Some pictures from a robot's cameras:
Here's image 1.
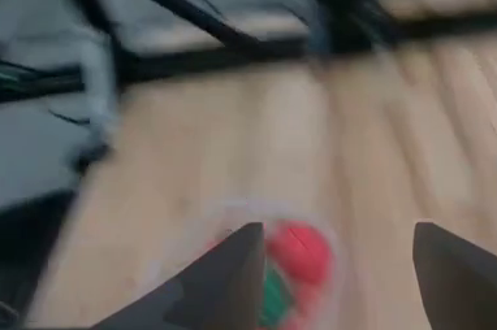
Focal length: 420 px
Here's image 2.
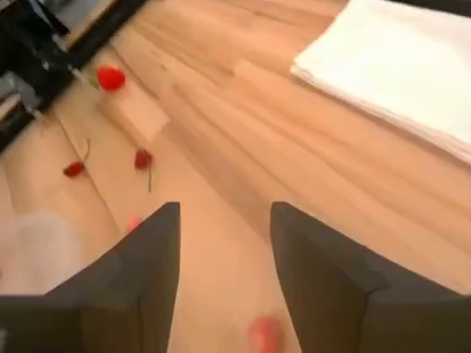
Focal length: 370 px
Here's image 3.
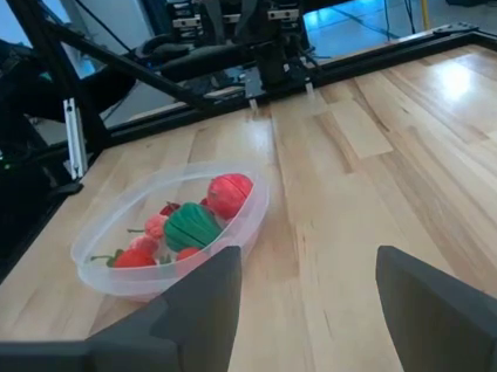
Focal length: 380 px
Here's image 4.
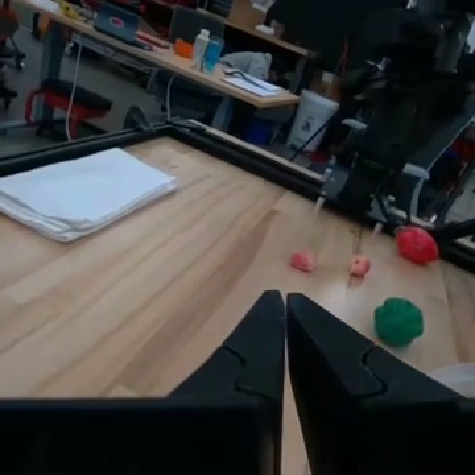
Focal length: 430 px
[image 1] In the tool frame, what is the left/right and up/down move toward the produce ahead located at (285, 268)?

2.9 centimetres left, 16.1 centimetres down

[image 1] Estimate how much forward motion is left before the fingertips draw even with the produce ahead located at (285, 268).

21.9 centimetres

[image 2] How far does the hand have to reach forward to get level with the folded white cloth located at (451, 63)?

21.7 centimetres

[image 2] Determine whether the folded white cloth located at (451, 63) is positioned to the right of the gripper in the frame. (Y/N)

Y

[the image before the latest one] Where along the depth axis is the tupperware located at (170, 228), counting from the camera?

33.2 centimetres

